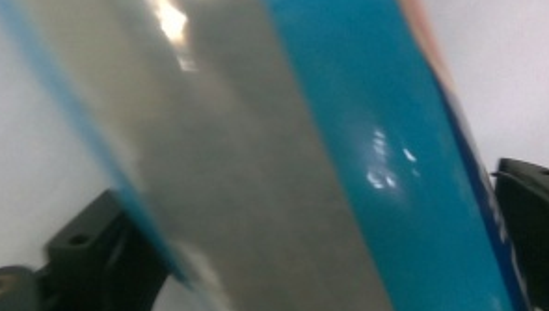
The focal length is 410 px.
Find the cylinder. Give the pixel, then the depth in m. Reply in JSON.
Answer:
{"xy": [339, 203], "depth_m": 0.089}

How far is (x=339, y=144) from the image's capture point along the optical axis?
88mm

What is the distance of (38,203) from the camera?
9.6 centimetres

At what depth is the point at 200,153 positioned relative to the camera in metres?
0.085

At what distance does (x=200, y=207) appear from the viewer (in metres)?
0.087

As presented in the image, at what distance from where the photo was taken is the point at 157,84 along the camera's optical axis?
0.083m

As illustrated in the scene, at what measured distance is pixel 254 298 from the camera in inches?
3.58

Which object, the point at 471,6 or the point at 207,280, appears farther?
the point at 471,6

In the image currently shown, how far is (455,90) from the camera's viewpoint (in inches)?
4.45

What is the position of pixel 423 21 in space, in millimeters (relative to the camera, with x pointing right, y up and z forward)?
(36, 32, 95)

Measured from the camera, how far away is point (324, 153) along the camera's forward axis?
88 mm

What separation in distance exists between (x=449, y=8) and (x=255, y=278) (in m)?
0.092

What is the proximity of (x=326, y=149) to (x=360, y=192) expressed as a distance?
12 mm

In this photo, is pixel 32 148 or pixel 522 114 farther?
pixel 522 114

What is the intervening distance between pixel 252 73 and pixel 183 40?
1.5cm

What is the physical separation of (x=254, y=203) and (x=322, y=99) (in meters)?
0.027

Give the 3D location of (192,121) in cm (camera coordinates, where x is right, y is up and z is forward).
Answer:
(-1.7, 0.7, 8.4)
